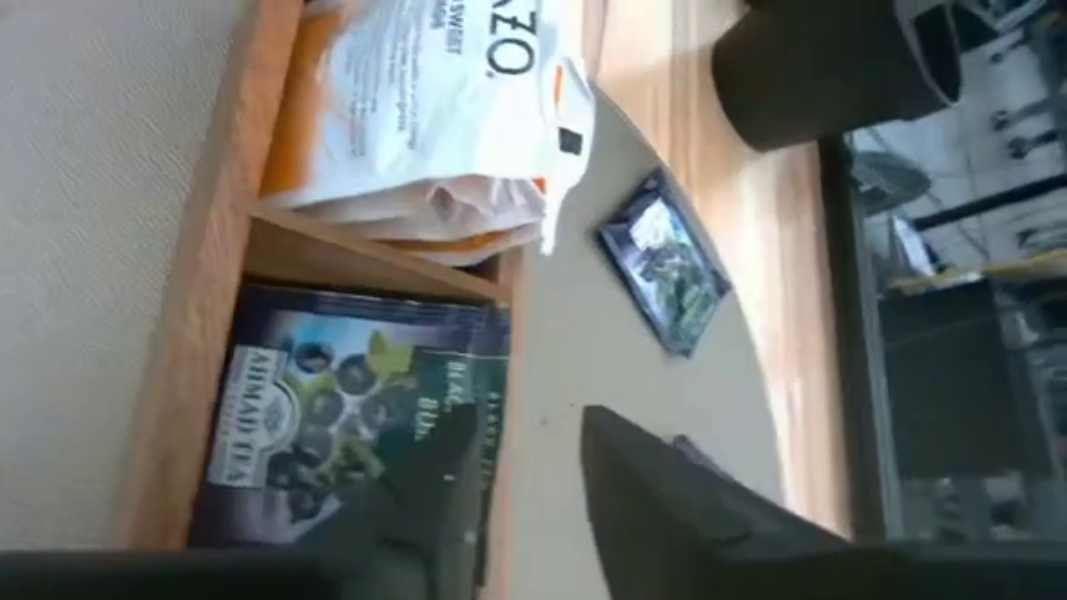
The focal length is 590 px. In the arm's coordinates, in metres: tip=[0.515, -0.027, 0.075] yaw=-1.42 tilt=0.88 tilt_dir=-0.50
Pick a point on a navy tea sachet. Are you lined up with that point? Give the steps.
Navy tea sachet: at (361, 435)
Where the gripper would land, going straight down: (353, 461)
Offset right in the picture ≈ -0.015 m
Offset up in the picture ≈ 0.002 m
Picture right, in the arm's axes = (cos(yaw), sin(yaw)) = (cos(-1.42), sin(-1.42)) = (0.150, -0.989)
Picture up, in the arm's axes = (-sin(yaw), cos(yaw)) = (0.989, 0.150)
Move = offset right × picture right + offset up × picture up = -0.015 × (0.150, -0.989) + 0.002 × (0.989, 0.150) = (0.000, 0.015) m
Goal = tip + move = (0.515, -0.027) + (0.000, 0.015) = (0.515, -0.012) m
Length of the move = √(0.000² + 0.015²) = 0.015 m
Lined up (within 0.02 m)? 0.015 < 0.02, so yes
